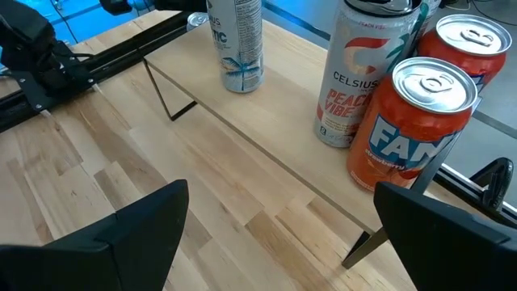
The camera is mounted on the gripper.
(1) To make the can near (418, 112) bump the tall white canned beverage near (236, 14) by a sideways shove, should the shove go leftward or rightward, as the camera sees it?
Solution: leftward
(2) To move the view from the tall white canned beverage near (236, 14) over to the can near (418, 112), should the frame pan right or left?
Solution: right
